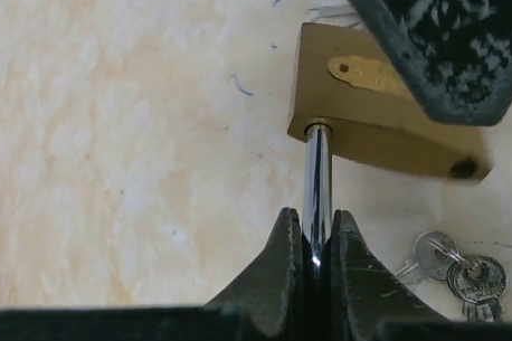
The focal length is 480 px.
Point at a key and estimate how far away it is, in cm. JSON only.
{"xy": [475, 284], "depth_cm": 17.8}
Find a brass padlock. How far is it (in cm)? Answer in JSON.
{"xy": [353, 98], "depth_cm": 14.7}
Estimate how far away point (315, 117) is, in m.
0.140
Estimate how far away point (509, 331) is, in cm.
3.3
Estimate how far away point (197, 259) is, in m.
0.256
